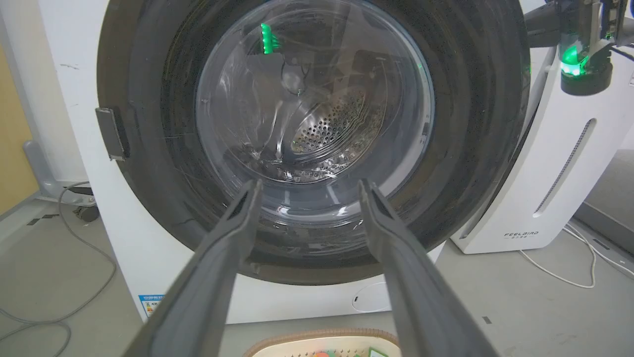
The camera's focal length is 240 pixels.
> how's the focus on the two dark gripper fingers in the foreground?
they look a bit soft and blurry.
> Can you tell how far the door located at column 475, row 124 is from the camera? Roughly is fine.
~31 cm
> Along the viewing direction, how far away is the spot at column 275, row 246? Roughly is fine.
~38 cm
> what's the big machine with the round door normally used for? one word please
laundry
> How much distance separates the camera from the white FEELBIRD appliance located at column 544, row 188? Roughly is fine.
~69 cm
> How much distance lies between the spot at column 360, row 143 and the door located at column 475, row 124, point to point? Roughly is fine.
~16 cm
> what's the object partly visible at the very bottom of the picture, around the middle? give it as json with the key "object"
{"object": "basket"}
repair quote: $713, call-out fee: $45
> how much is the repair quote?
713 dollars
